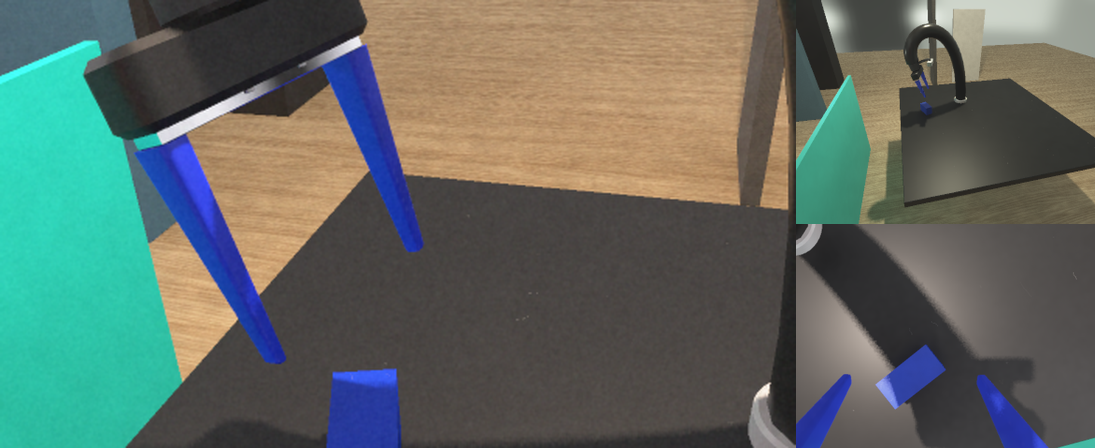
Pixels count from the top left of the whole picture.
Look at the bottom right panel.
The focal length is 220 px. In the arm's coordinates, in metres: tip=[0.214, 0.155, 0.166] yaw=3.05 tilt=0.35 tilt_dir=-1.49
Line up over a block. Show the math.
Block: pixel (911, 376)
Where the gripper would land: (919, 367)
Gap right in the picture ≈ -0.011 m
Gap up in the picture ≈ -0.013 m
Picture right, in the arm's axes = (cos(yaw), sin(yaw)) = (cos(3.05), sin(3.05)) = (-0.996, 0.091)
Picture up, in the arm's axes = (-sin(yaw), cos(yaw)) = (-0.091, -0.996)
Move = gap right × picture right + gap up × picture up = -0.011 × (-0.996, 0.091) + (-0.013) × (-0.091, -0.996) = (0.012, 0.012) m
Goal = tip + move = (0.214, 0.155) + (0.012, 0.012) = (0.226, 0.167) m
Distance to move = √(0.012² + 0.012²) = 0.017 m
Lined up already (within 0.02 m)? 0.017 < 0.02, so yes
